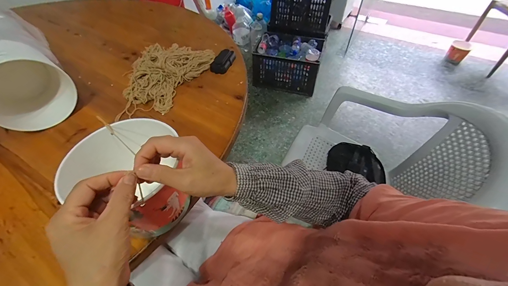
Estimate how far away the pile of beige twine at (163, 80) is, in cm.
64.7
